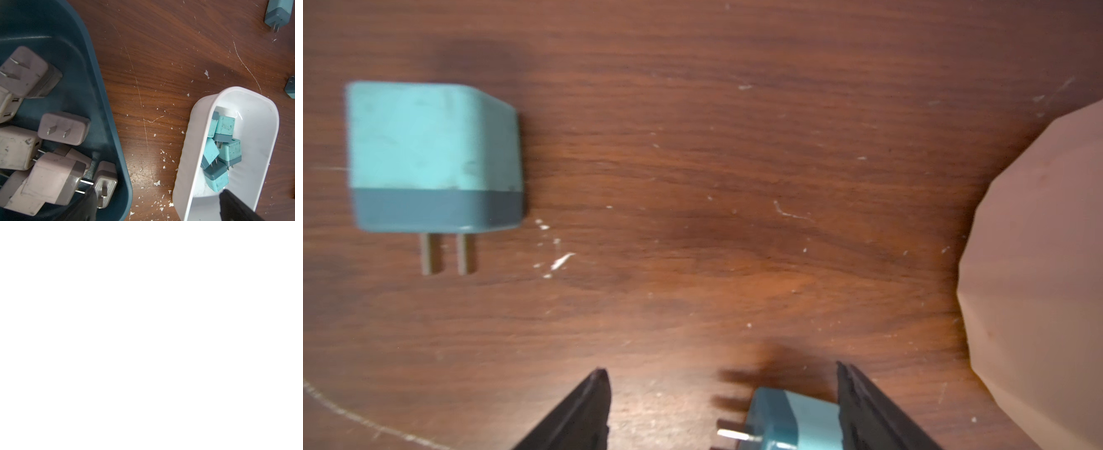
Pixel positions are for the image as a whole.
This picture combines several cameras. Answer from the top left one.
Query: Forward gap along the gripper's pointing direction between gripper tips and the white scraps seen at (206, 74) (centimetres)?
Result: 18.6cm
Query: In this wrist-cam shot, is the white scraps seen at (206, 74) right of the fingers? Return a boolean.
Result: true
